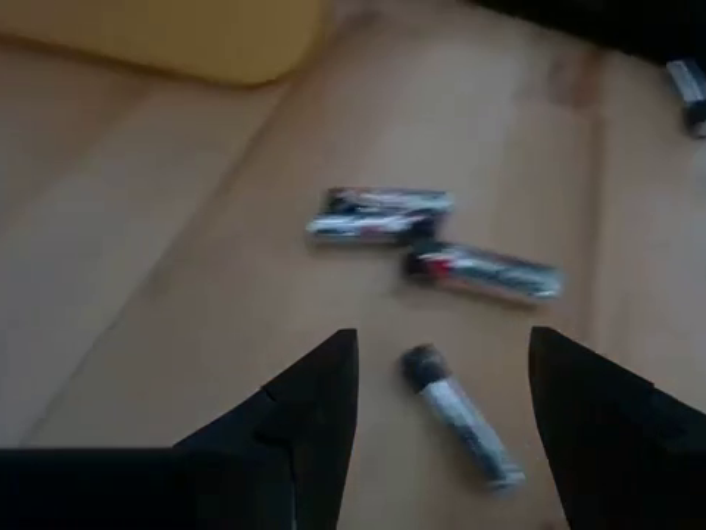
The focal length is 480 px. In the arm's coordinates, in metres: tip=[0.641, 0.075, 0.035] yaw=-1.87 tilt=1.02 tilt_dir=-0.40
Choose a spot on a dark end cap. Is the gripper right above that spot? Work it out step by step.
Dark end cap: pixel (424, 365)
Going straight down, the gripper lands at: (407, 403)
Gap right in the picture ≈ 0.005 m
Gap up in the picture ≈ 0.011 m
Picture right, in the arm's axes = (cos(yaw), sin(yaw)) = (cos(-1.87), sin(-1.87)) = (-0.295, -0.956)
Picture up, in the arm's axes = (-sin(yaw), cos(yaw)) = (0.956, -0.295)
Move = gap right × picture right + gap up × picture up = 0.005 × (-0.295, -0.956) + 0.011 × (0.956, -0.295) = (0.009, -0.008) m
New position = tip + move = (0.641, 0.075) + (0.009, -0.008) = (0.650, 0.067) m
Distance to move = √(0.009² + (-0.008)²) = 0.012 m
Lined up (within 0.02 m)? 0.012 < 0.02, so yes
